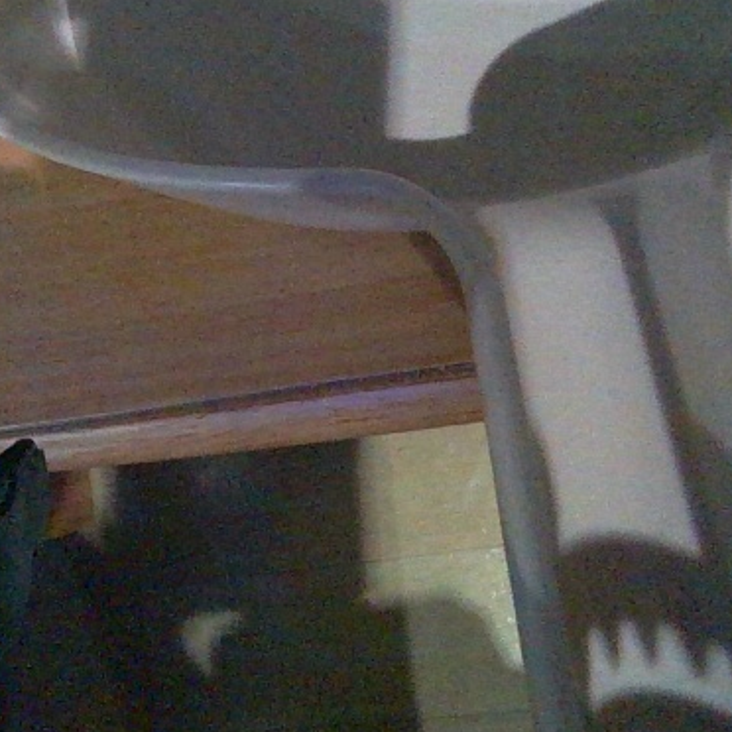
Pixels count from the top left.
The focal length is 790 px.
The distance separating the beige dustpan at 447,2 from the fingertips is 4 in.
